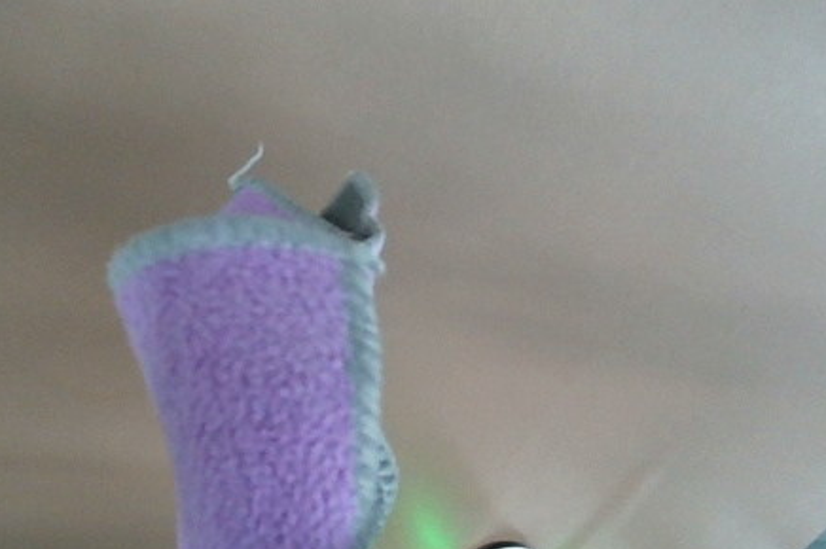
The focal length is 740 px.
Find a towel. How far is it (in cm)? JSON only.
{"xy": [245, 303], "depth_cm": 12.2}
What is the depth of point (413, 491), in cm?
79.7
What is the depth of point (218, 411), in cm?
11.8
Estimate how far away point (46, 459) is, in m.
0.60
